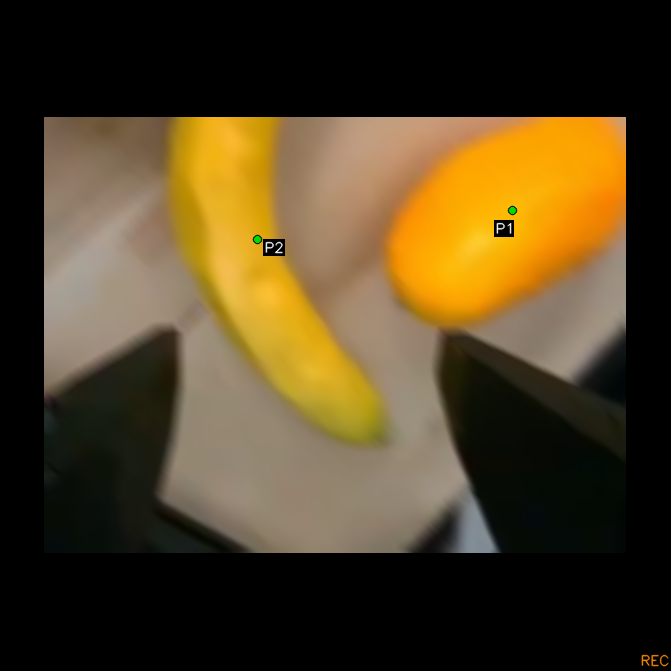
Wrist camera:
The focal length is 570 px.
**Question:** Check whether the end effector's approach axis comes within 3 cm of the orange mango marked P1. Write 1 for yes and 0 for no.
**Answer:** 0

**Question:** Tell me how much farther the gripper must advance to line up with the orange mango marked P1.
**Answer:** 9.7 cm

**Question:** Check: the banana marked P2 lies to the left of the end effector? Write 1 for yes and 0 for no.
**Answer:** 1

